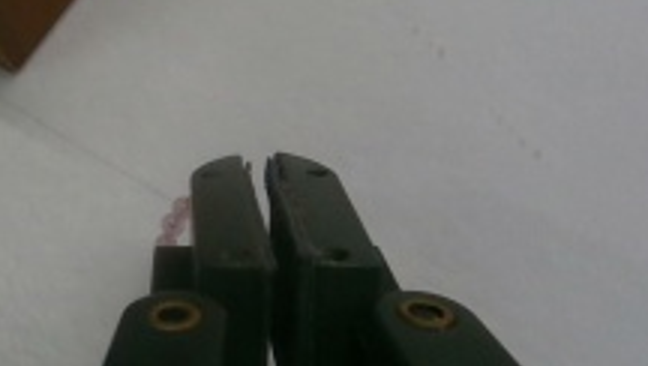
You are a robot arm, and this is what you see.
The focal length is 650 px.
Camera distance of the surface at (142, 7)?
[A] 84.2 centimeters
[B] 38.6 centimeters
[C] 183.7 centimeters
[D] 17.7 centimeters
D
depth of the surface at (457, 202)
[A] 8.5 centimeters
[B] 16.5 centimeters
B
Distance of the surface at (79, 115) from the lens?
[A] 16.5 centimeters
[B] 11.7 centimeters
A
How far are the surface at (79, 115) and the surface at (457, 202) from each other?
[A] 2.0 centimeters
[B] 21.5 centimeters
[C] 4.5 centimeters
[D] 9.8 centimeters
D
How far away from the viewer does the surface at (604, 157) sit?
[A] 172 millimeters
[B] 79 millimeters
A
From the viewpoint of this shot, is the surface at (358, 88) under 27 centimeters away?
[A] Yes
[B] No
A
